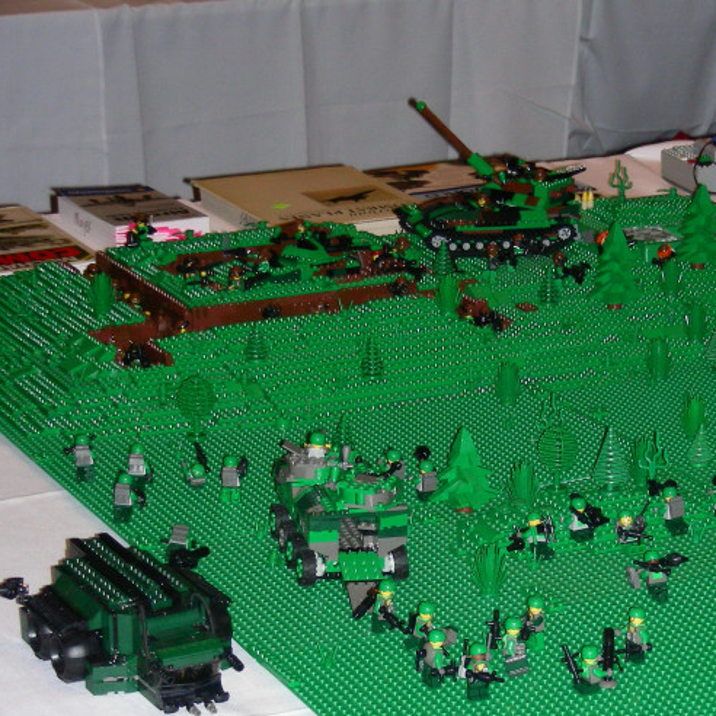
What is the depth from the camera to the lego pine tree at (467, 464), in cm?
231.7
